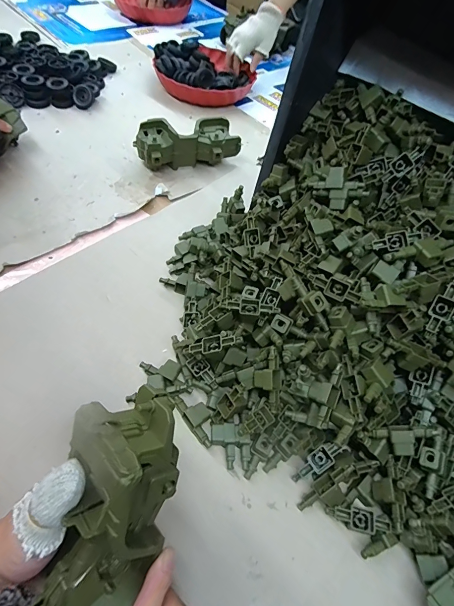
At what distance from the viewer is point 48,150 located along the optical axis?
64.7cm

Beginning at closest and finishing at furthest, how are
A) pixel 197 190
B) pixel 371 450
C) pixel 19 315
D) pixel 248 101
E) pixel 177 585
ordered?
1. pixel 177 585
2. pixel 371 450
3. pixel 19 315
4. pixel 197 190
5. pixel 248 101

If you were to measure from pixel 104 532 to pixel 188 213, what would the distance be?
47.3cm

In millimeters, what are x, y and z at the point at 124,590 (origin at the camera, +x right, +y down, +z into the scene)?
(-69, 194, 233)

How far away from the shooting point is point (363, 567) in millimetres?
334

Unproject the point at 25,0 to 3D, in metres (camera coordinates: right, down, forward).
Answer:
(-0.626, -0.938, 1.076)

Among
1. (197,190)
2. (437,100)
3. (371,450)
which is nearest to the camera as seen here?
(371,450)

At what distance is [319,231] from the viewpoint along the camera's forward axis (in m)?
0.408

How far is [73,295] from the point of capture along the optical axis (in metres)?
0.472

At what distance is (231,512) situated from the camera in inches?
13.54

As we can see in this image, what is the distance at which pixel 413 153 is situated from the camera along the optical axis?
411 mm

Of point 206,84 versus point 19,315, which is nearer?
point 19,315

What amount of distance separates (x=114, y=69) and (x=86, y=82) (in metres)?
0.119

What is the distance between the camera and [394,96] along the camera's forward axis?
1.368 ft

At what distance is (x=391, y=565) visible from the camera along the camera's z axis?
13.28 inches

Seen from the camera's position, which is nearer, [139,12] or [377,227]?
[377,227]

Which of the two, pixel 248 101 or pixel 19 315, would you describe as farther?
pixel 248 101

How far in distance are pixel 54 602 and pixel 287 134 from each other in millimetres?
520

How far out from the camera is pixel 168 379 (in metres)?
0.397

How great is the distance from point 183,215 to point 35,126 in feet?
1.250

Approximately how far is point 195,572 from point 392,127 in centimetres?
52.2

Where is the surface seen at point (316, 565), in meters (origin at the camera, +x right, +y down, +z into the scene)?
(0.086, 0.250, 0.332)

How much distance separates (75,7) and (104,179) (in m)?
0.867
